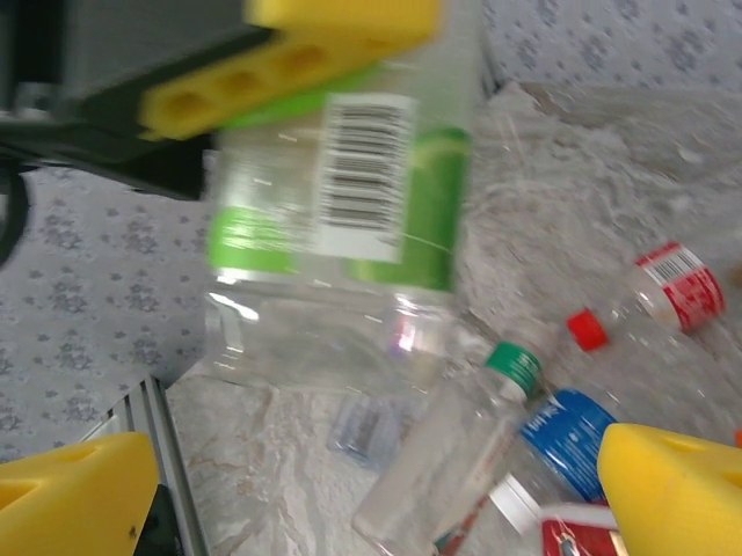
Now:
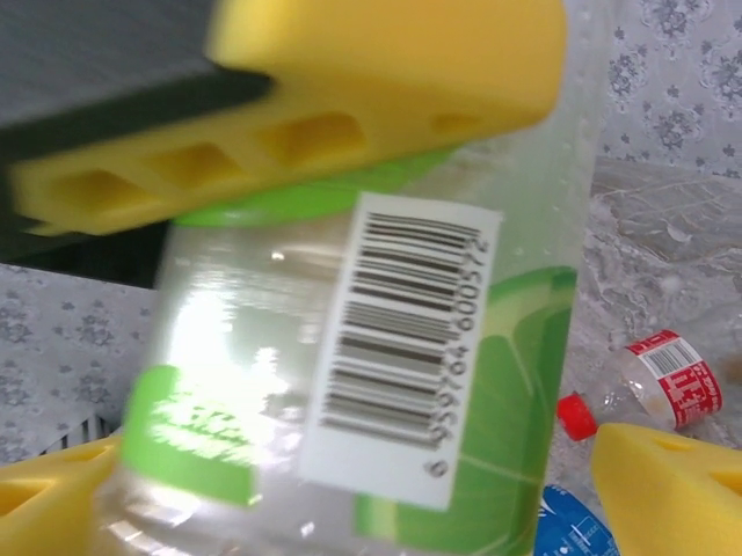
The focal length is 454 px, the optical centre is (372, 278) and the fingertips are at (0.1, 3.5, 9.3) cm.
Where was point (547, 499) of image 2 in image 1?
[560, 399]
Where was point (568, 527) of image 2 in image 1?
[578, 418]
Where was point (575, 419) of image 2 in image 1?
[586, 332]
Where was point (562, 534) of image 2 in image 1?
[572, 424]
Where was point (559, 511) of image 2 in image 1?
[570, 407]
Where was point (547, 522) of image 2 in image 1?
[559, 418]
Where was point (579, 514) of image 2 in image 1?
[588, 408]
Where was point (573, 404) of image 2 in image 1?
[584, 319]
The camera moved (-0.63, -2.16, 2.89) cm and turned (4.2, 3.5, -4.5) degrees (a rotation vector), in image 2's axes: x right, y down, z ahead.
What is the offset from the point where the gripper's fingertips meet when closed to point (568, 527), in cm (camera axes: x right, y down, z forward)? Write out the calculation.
Match in image 1: (578, 418)
Lens distortion: small
With the camera's turn undone = (578, 418) rotated by (-4.2, -3.5, 4.5) degrees = (538, 466)
Parallax in y = 466 − 527 = -61 px
Pixels from centre = 466 − 278 = 188 px
Depth = (focal length × move down − pixels from centre × move ahead) / parallax = (454 × (-2.16) − 188 × 2.89) / (-61) = (-980.64 − 543.32) / (-61) = -1523.96 / (-61) = 25.0 cm
Right of the camera ≈ 10.9 cm
Down from the camera ≈ 14.0 cm
Offset = (right, down, depth) − fingertips = (10.9, 14.0, 25.0) − (0.1, 3.5, 9.3) = (10.8, 10.5, 15.7) cm
If I closed now, would that point be between the fingertips? no
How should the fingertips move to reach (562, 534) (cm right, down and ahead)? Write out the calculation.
Match in image 1: (572, 424)
Lens distortion: small
With the camera's turn undone = (572, 424) rotated by (-4.2, -3.5, 4.5) degrees = (531, 472)
Parallax in y = 472 − 534 = -62 px
Pixels from centre = 472 − 278 = 194 px
Depth = (focal length × move down − pixels from centre × move ahead) / parallax = (454 × (-2.16) − 194 × 2.89) / (-62) = (-980.64 − 560.66) / (-62) = -1541.3 / (-62) = 24.9 cm
Right of the camera ≈ 10.5 cm
Down from the camera ≈ 14.3 cm
Offset = (right, down, depth) − fingertips = (10.5, 14.3, 24.9) − (0.1, 3.5, 9.3) = (10.4, 10.8, 15.6) cm
If I closed now, would that point be between the fingertips? no
